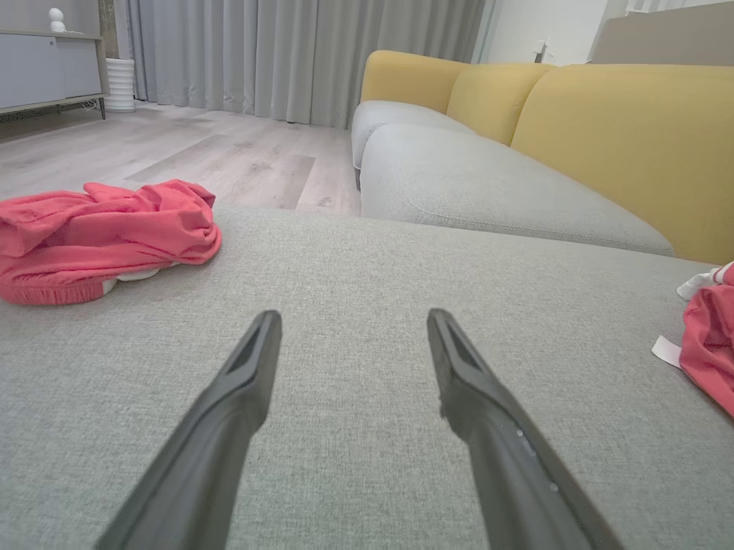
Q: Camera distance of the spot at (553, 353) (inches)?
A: 10.2 inches
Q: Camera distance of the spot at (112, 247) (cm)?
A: 24.3 centimetres
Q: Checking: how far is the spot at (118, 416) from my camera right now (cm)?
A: 17.1 centimetres
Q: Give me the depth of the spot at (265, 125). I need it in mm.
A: 3137 millimetres
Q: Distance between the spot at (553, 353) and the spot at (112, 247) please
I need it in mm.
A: 307 millimetres
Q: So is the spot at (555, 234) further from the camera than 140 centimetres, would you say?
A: no
